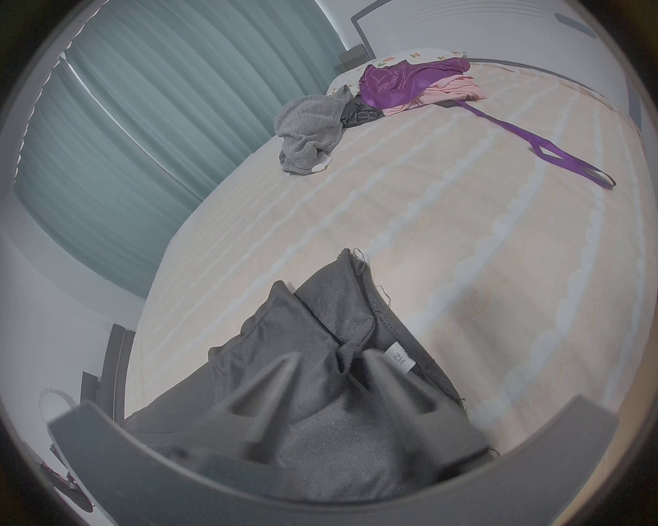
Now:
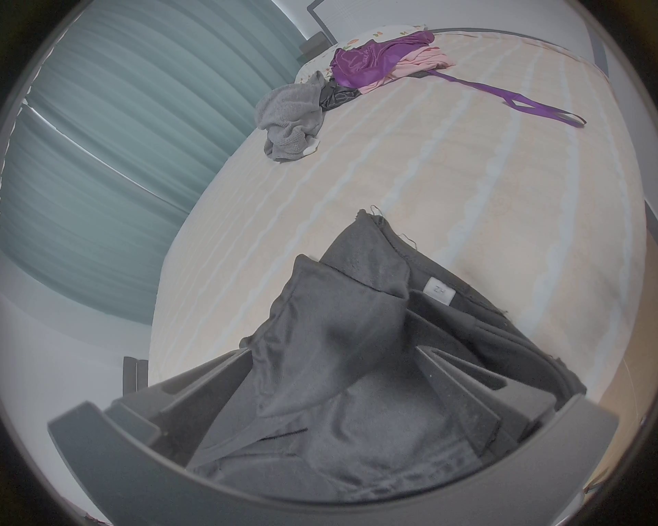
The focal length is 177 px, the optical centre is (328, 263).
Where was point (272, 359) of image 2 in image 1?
[234, 374]
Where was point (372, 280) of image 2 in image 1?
[336, 328]
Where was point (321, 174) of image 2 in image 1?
[322, 197]
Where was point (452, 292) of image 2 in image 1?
[412, 363]
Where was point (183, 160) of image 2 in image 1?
[206, 148]
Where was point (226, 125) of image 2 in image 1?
[254, 121]
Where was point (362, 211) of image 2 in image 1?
[346, 250]
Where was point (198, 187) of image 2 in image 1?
[217, 176]
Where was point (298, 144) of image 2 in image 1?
[308, 160]
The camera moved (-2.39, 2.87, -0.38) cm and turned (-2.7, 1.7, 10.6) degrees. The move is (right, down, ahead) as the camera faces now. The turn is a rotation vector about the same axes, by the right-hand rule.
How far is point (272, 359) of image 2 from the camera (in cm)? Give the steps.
Match in image 1: (234, 374)
Lens distortion: too large to triangulate
Depth ~ 15.7 cm
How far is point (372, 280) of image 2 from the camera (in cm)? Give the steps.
Match in image 1: (336, 328)
Lens distortion: small
With the camera's turn undone = (336, 328) rotated by (2.7, -1.7, -10.6) degrees = (342, 317)
Shift in y = 317 - 280 = 37 px
Pixels from centre = 317 - 263 = 54 px
Depth = (focal length * move down - pixels from centre * move ahead) / shift = (177 * 2.87 - 54 * (-0.38)) / 37 = (507.99 - (-20.52)) / 37 = 528.51 / 37 = 14.3 cm
